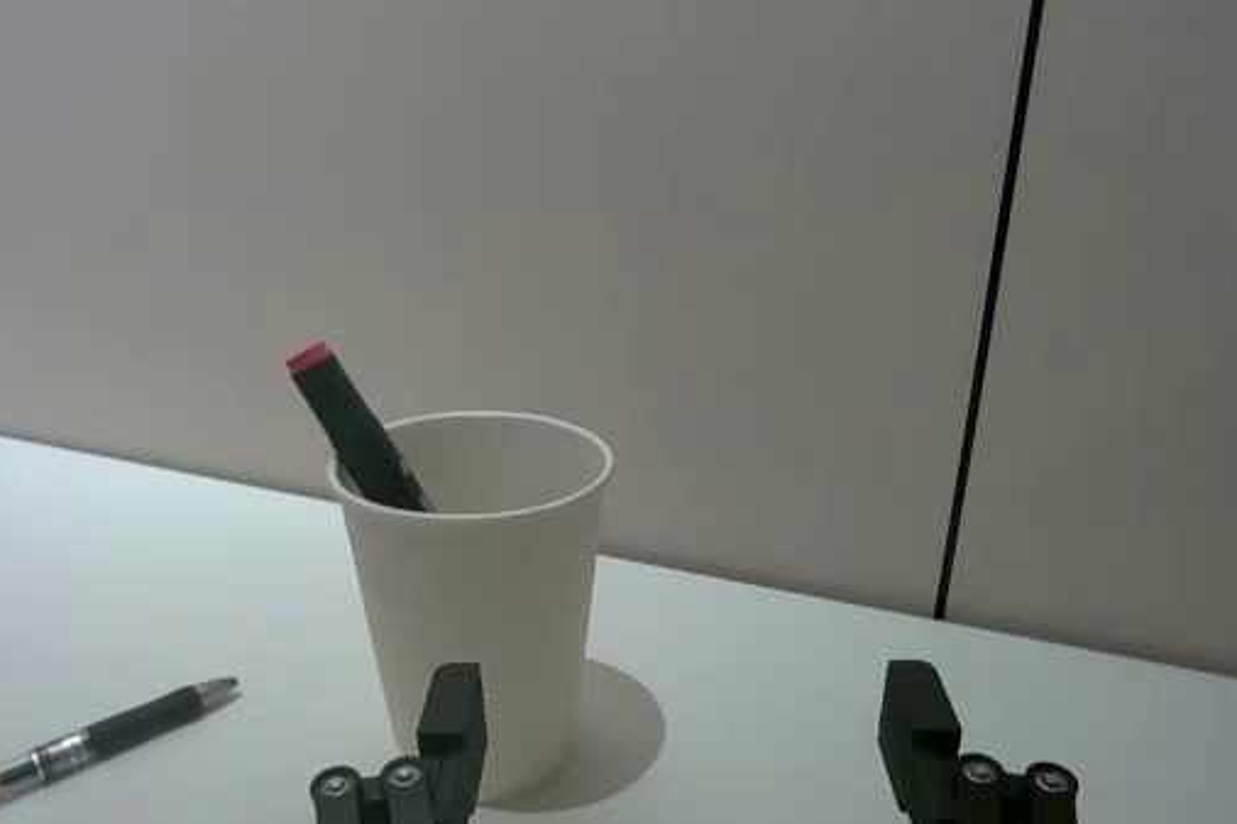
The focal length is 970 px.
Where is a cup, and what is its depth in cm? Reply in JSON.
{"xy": [480, 578], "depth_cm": 27.6}
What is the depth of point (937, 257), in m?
0.38
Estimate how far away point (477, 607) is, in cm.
28.1
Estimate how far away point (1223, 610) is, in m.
0.40
